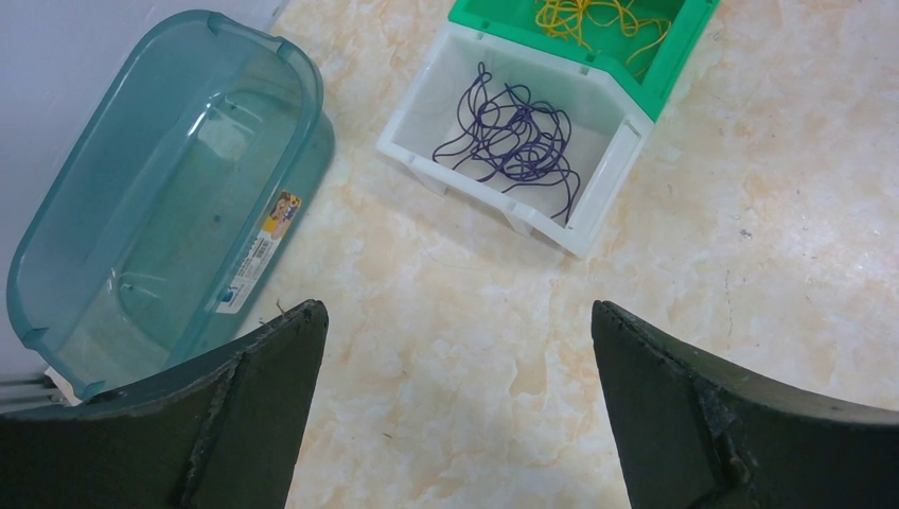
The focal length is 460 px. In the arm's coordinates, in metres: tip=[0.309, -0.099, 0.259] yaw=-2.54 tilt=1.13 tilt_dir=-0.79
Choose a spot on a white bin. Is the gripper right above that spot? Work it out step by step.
White bin: at (610, 122)
Spot straight below the gripper: (562, 343)
Offset right in the image ≈ 0.050 m
Offset up in the image ≈ 0.170 m
Image right, in the arm's axes = (cos(yaw), sin(yaw)) = (cos(-2.54), sin(-2.54)) = (-0.824, -0.566)
Image up, in the arm's axes = (-sin(yaw), cos(yaw)) = (0.566, -0.824)
Move = offset right × image right + offset up × image up = 0.050 × (-0.824, -0.566) + 0.170 × (0.566, -0.824) = (0.055, -0.168) m
New position = tip + move = (0.309, -0.099) + (0.055, -0.168) = (0.364, -0.267) m
Distance to move = √(0.055² + (-0.168)²) = 0.177 m
Lined up (within 0.02 m)? 0.177 ≥ 0.02, so no
